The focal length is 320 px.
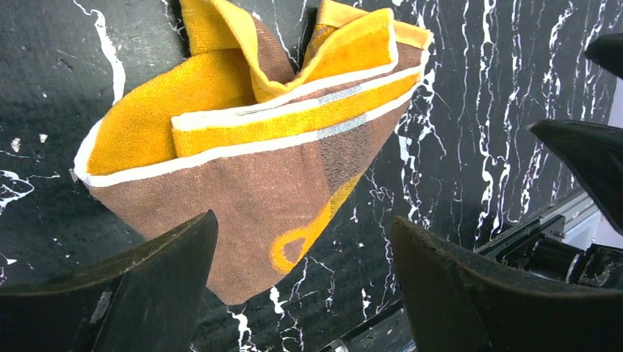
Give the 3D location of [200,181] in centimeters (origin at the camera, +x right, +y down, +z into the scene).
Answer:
(-6.4, 0.1, 19.3)

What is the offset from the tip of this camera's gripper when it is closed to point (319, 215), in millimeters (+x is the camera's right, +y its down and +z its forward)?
(13, 9, 93)

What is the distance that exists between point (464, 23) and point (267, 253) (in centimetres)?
29.5

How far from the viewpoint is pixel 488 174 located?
1.331 feet

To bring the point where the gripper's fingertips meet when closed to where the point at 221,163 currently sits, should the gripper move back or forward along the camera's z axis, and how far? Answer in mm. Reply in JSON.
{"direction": "forward", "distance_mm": 51}

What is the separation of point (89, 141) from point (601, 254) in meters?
0.599

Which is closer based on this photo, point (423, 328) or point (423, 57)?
point (423, 328)

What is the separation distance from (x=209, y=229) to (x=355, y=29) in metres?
0.172

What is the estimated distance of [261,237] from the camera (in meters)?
0.228

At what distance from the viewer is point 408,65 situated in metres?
0.271

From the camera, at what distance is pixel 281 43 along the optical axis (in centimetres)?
22.3

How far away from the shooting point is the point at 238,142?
0.203m

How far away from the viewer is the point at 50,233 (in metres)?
0.179

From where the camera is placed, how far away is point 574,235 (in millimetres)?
620

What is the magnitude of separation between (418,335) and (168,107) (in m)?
0.168

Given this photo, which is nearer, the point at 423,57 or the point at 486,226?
the point at 423,57

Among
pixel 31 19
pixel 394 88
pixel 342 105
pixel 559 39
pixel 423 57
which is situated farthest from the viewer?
pixel 559 39

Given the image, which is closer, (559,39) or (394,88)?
(394,88)

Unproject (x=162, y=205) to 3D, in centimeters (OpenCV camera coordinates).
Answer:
(-8.4, 1.6, 18.7)

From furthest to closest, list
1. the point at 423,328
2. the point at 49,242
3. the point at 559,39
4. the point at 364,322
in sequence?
the point at 559,39, the point at 364,322, the point at 49,242, the point at 423,328

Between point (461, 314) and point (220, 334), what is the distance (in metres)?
0.223

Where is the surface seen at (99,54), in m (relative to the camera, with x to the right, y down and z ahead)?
(-0.113, -0.068, 0.171)

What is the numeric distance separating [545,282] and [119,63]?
210mm

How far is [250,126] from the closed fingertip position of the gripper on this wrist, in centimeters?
8.0

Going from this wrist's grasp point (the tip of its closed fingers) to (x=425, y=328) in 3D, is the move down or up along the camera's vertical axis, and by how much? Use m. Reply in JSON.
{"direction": "down", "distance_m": 0.030}

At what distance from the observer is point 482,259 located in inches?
3.44

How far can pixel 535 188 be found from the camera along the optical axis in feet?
1.598
